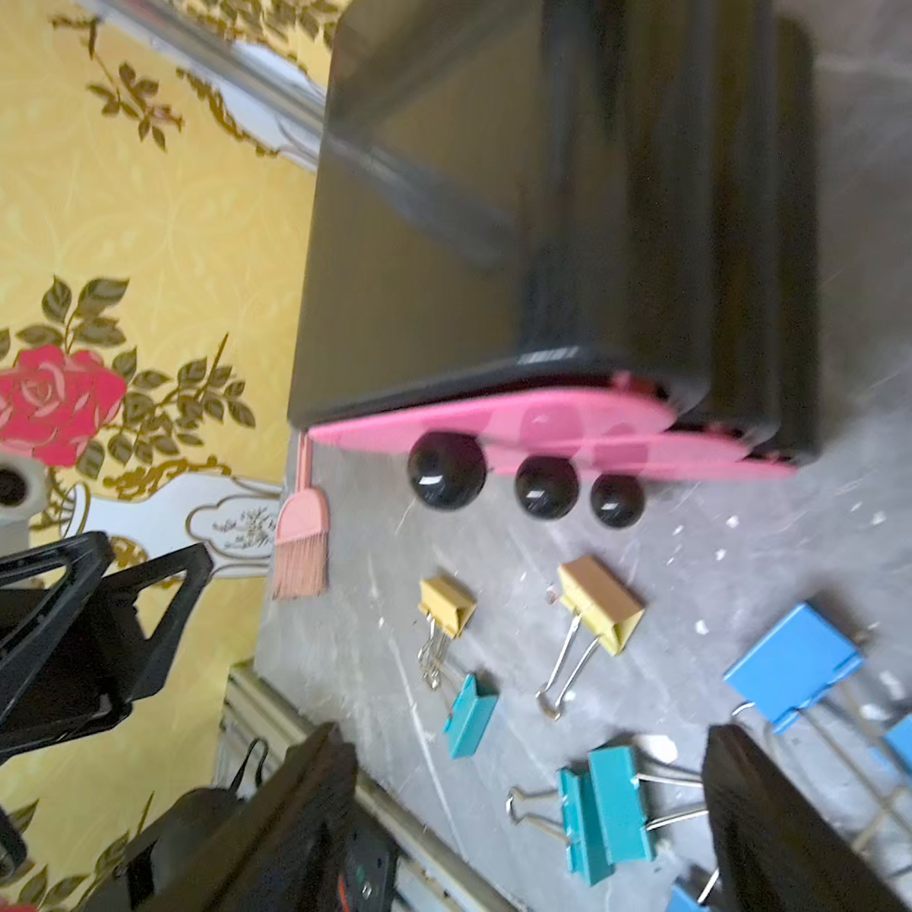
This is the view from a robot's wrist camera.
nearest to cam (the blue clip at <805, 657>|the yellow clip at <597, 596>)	the blue clip
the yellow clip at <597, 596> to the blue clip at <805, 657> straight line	108 millimetres
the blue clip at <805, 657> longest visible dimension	48 millimetres
